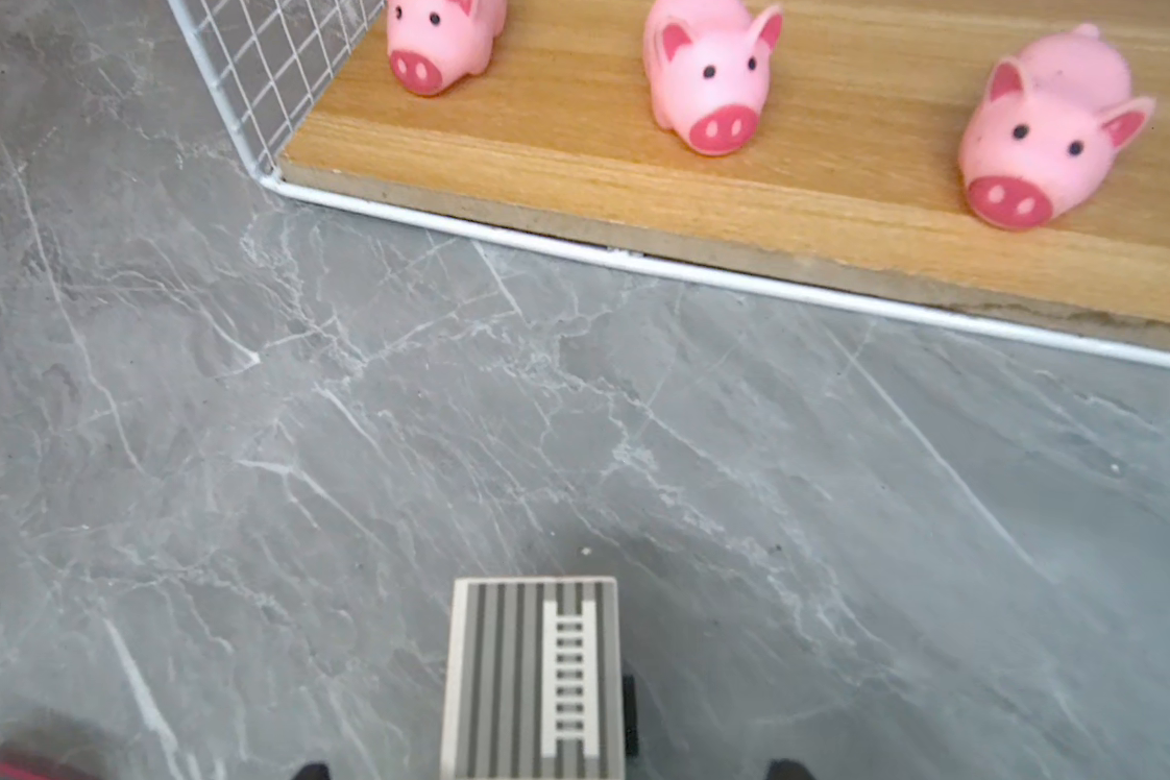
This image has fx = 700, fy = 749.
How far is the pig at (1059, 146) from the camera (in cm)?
14.8
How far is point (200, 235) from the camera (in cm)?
21.0
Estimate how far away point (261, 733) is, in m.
0.137
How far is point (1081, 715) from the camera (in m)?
0.128
